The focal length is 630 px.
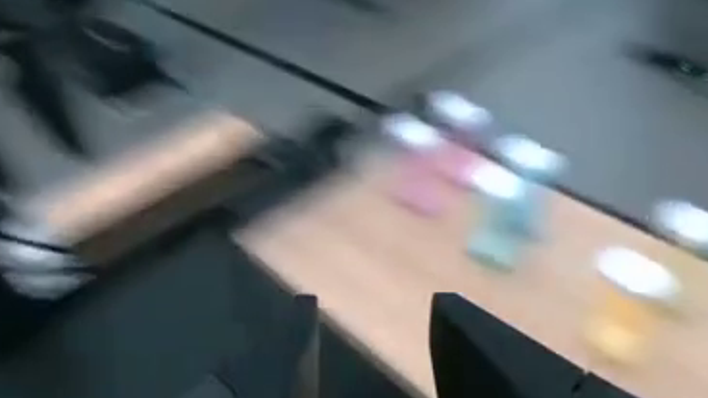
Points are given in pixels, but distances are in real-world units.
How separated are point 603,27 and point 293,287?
2865mm

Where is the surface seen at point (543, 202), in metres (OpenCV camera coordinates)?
(0.136, 0.003, 0.462)

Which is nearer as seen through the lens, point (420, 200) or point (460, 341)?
point (460, 341)

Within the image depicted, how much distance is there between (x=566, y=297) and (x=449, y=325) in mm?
322

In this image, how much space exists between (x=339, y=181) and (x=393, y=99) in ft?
6.804

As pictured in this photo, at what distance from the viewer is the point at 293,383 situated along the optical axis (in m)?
0.071

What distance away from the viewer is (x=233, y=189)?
0.722 metres

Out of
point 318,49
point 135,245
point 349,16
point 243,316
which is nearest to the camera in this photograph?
point 243,316

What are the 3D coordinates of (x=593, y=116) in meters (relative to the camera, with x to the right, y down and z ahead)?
(0.869, -0.301, 2.338)

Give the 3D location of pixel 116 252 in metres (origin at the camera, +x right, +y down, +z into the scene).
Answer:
(-0.253, 0.057, 0.645)

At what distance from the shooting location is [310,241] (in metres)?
0.447

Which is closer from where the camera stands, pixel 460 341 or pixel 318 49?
pixel 460 341

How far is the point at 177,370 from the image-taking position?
1.779 feet

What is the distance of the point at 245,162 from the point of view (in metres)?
0.766

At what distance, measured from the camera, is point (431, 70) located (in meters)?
2.701

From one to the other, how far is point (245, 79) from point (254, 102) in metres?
0.233

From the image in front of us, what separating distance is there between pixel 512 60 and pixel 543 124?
1.693 feet

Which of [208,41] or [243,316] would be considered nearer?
[243,316]

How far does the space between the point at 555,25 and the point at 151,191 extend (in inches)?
104.06

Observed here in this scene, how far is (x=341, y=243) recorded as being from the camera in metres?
0.443

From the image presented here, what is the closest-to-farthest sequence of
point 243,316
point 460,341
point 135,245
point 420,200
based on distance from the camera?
point 460,341 → point 420,200 → point 243,316 → point 135,245

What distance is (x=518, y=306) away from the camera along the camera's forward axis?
1.268 ft

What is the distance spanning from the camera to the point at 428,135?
0.444 meters
